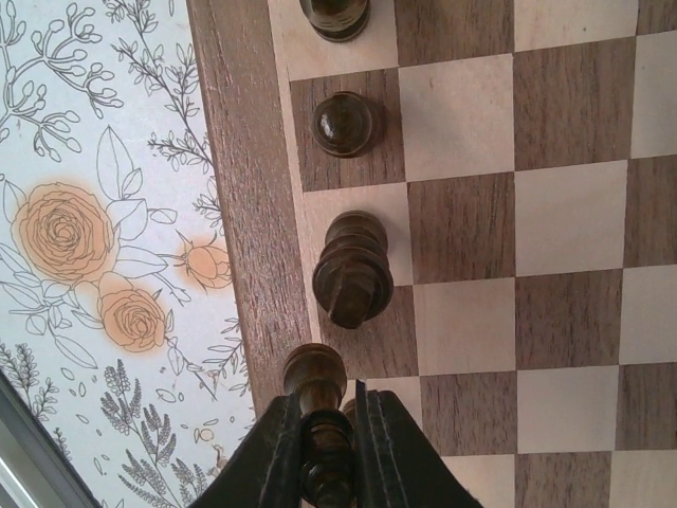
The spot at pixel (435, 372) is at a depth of 14.4 cm.
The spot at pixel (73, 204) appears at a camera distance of 16.4 cm.
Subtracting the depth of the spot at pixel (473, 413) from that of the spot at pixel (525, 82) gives -2.6 cm.
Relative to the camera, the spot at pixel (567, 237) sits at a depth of 13.0 cm.
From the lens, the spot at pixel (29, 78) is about 15.3 cm away.
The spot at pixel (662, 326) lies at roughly 13.4 cm from the camera.
